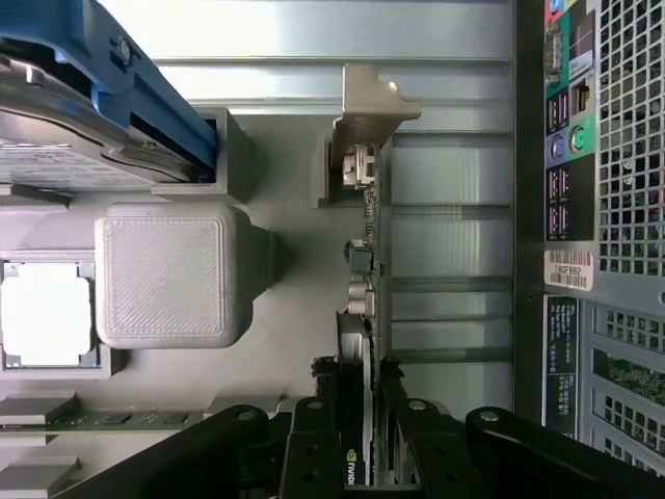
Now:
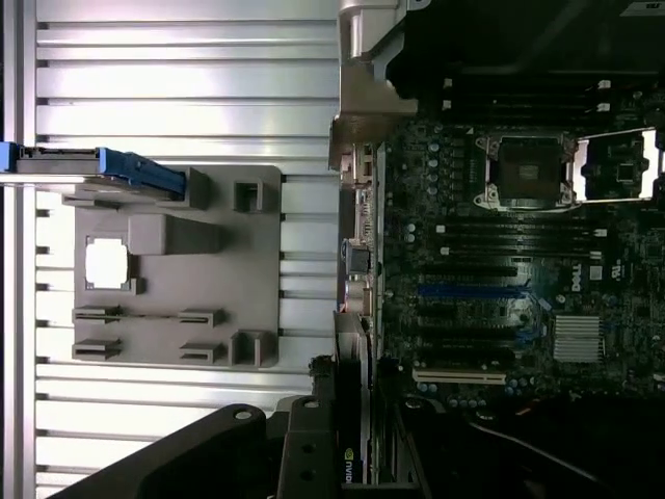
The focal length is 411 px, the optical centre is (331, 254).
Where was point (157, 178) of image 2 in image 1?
[166, 112]
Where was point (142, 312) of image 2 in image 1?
[126, 405]
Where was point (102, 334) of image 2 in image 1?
[42, 453]
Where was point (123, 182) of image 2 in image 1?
[74, 100]
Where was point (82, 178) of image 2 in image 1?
out of view
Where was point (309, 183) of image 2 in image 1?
[443, 150]
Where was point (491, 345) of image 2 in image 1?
out of view
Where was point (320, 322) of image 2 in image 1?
[468, 408]
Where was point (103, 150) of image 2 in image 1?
out of view
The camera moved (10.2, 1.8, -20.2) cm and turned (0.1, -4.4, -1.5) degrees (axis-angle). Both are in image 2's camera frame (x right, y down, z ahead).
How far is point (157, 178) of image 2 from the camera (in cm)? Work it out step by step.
Same point in image 1: (166, 112)
Lens distortion: small
Without the rotation = (166, 112) rotated by (-0.1, 4.4, 1.5) degrees = (205, 113)
Shift in y = 113 - 178 = -65 px
Pixels from centre = 113 - 254 = -141 px
Depth = (focal length × move down - pixels from centre × move ahead) / shift = (411 × 1.8 - (-141) × (-20.2)) / (-65) = (739.8 - 2848.2) / (-65) = -2108.4 / (-65) = 32.4 cm
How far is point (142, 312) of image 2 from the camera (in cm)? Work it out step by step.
Same point in image 1: (126, 405)
Lens distortion: small
Without the rotation = (126, 405) rotated by (-0.1, 4.4, 1.5) degrees = (160, 396)
Shift in y = 396 - 312 = 84 px
Pixels from centre = 396 - 254 = 142 px
Depth = (focal length × move down - pixels from centre × move ahead) / shift = (411 × 1.8 - 142 × (-20.2)) / 84 = (739.8 - (-2868.4)) / 84 = 3608.2 / 84 = 43.0 cm
